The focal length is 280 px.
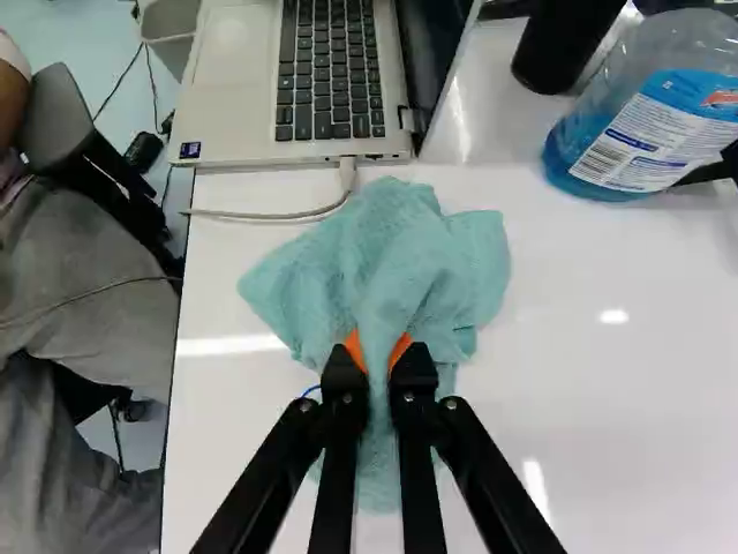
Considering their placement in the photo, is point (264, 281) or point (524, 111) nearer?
point (264, 281)

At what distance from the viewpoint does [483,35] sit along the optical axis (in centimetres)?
31.6

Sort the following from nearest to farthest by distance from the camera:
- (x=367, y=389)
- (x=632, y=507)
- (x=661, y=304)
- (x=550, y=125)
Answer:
(x=367, y=389)
(x=632, y=507)
(x=661, y=304)
(x=550, y=125)

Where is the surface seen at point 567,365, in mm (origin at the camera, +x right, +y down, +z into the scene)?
(144, 59, 209)

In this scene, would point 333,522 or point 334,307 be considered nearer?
point 333,522

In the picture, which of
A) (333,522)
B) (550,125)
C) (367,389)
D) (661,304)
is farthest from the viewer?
(550,125)

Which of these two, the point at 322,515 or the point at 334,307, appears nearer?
the point at 322,515

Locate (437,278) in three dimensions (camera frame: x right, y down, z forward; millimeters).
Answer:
(38, -6, 180)

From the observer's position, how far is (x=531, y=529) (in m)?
0.08

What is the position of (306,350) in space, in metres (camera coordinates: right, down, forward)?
(-0.049, 0.042, 0.184)

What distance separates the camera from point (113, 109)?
4.145 ft

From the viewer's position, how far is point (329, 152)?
244 mm

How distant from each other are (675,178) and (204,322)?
38.8cm

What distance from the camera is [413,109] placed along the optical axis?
0.25m

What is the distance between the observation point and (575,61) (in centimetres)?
25.9

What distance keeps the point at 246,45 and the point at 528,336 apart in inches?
15.10

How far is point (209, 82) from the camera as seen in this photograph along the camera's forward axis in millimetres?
258

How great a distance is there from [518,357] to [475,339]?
3.7 centimetres

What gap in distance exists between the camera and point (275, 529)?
0.10m

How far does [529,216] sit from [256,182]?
0.24 metres

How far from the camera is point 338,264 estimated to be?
194 mm

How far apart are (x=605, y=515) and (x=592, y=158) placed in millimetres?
258

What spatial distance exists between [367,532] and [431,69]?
0.32 metres
